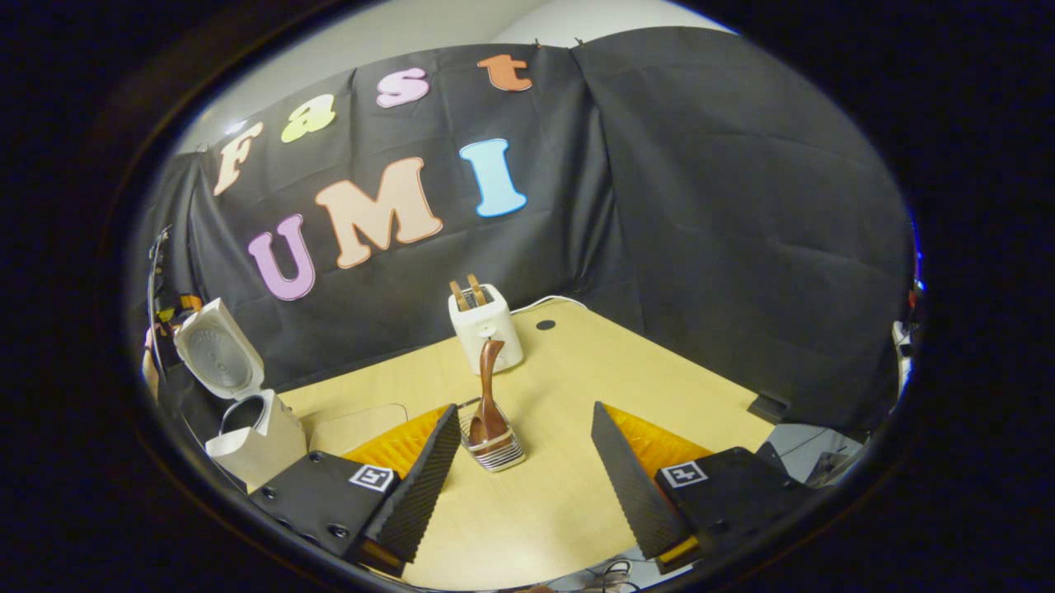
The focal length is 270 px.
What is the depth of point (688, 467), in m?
0.062
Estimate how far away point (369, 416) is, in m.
0.484
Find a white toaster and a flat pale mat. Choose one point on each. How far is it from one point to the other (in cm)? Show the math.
White toaster: pixel (485, 325), depth ≈ 52.9 cm
Flat pale mat: pixel (358, 424), depth ≈ 45.5 cm
Difference in the image plane ≈ 40.1 cm
Depth difference = 52.9 - 45.5 = 7.4 cm
Distance = sqrt(difference in the image plane^2 + depth difference^2) = sqrt(40.1^2 + 7.4^2) = 40.8 cm
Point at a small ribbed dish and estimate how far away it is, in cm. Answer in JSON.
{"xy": [497, 453], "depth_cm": 31.5}
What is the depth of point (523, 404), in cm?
47.4
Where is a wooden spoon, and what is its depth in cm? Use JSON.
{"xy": [488, 387], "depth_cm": 35.5}
